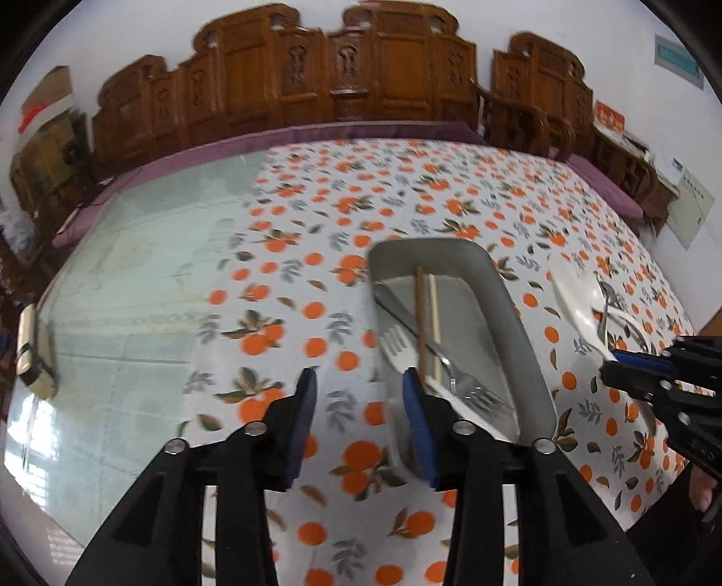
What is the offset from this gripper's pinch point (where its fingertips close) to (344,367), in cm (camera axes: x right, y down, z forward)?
(-1.4, 1.8, 10.9)

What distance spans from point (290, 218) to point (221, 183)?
0.238 meters

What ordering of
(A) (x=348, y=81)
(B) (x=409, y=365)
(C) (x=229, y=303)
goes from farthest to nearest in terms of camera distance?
(A) (x=348, y=81)
(C) (x=229, y=303)
(B) (x=409, y=365)

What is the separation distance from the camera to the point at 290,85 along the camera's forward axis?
0.904m

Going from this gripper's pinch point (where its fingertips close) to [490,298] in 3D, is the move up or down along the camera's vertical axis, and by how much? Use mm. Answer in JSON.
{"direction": "up", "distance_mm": 43}

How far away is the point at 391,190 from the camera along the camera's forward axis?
1.369 ft

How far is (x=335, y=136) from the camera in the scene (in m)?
0.890

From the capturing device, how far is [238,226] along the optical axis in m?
0.368

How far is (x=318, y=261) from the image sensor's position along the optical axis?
320 mm

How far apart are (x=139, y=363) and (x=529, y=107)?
3.692 ft

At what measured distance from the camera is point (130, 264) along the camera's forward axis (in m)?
0.343

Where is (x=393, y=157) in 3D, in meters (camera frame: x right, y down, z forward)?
(0.068, -0.308, 0.509)

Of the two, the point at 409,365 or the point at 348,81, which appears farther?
the point at 348,81

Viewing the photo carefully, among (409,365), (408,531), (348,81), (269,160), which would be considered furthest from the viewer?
(348,81)

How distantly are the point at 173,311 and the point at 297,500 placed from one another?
0.844 feet

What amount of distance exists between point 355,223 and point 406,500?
325mm

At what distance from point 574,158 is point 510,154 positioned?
866 mm

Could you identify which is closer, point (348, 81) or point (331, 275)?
point (331, 275)

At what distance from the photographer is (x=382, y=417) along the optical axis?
0.696 feet

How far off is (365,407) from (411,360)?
57 mm

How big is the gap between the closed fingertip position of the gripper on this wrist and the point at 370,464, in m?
0.105

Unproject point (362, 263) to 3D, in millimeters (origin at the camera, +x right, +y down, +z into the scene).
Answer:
(2, -50, 316)

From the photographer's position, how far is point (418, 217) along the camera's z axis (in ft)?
1.223

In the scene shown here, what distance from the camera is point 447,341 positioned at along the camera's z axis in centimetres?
25.1

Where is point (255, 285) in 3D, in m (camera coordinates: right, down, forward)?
(-0.119, -0.024, 0.298)

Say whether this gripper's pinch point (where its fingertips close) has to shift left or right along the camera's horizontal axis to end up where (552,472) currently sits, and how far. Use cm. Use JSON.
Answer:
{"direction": "right", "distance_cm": 5.4}

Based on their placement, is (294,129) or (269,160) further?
(294,129)
